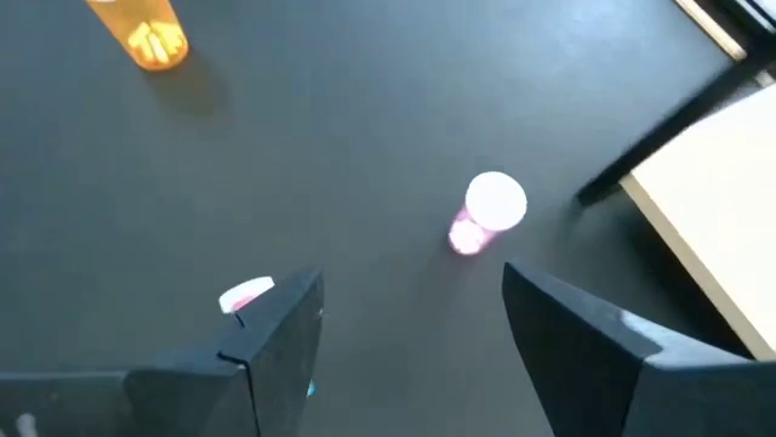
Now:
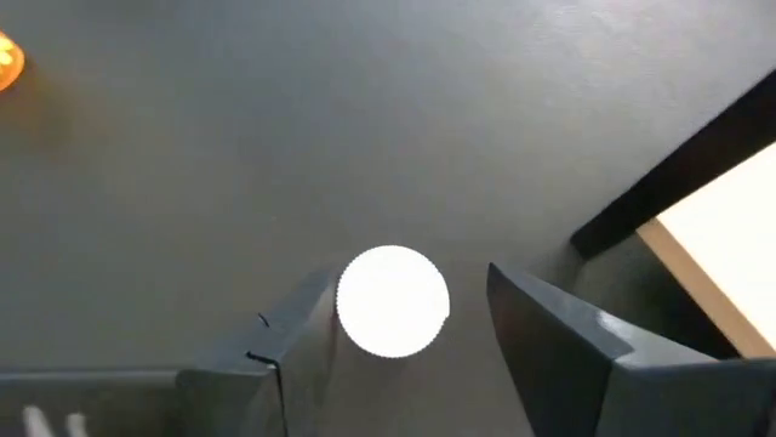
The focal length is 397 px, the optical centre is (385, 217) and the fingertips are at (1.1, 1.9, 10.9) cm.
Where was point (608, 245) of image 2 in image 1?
[600, 194]
